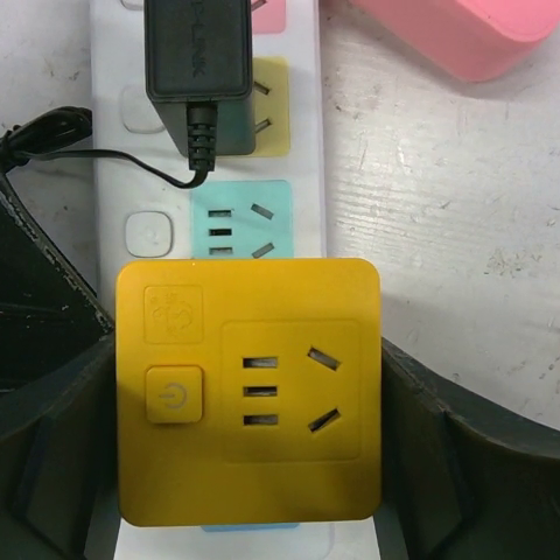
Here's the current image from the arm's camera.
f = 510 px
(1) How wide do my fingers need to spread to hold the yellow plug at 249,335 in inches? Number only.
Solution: 2.2
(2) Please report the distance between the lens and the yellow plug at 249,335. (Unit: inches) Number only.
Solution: 4.4
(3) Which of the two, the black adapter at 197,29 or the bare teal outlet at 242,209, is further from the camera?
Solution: bare teal outlet
